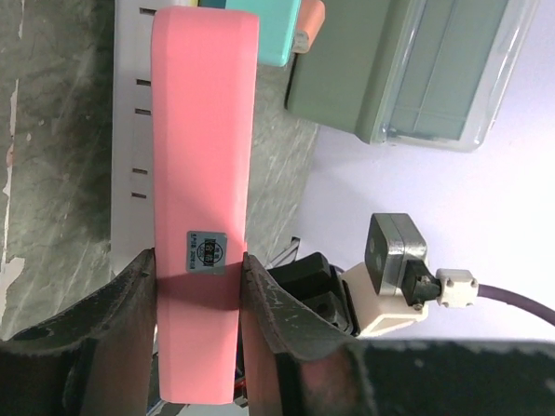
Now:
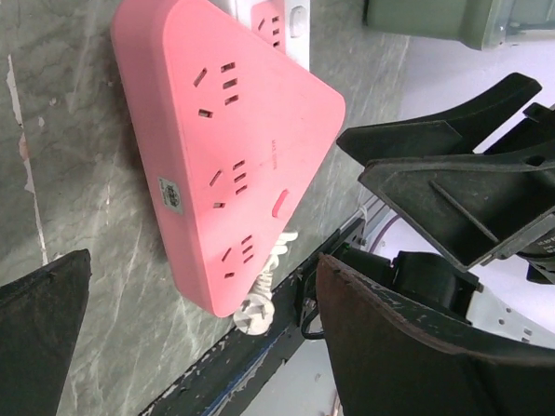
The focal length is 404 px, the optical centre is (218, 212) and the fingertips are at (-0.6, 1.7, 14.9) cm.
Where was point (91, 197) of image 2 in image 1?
[53, 210]
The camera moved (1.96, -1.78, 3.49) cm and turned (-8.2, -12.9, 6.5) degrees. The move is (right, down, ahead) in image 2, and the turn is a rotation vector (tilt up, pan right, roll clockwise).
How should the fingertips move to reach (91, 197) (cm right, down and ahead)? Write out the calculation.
Same point in image 1: (53, 210)
Lens distortion: small
Corrected for the turn = (53, 210) rotated by (8.2, 12.9, -6.5) degrees = (148, 166)
Disparity in x = 148 − 91 = 57 px
Pixels from centre = 148 − 218 = -70 px
Depth = (focal length × move right − pixels from centre × move ahead) ÷ disparity = (404 × 1.96 − (-70) × 3.49) ÷ 57 = (791.84 − (-244.3)) ÷ 57 = 1036.14 ÷ 57 = 18.2 cm
Right of the camera = (x − centre x) × depth ÷ focal length = (91 − 218) × 18.2 ÷ 404 = -5.7 cm
Down from the camera = (y − centre y) × depth ÷ focal length = (197 − 212) × 18.2 ÷ 404 = -0.7 cm
From the fingertips = (right, down, depth) − fingertips = (-5.7, -0.7, 18.2) − (-0.6, 1.7, 14.9) = (-5.1, -2.4, 3.3) cm
If I closed now, would that point be between the fingertips? no
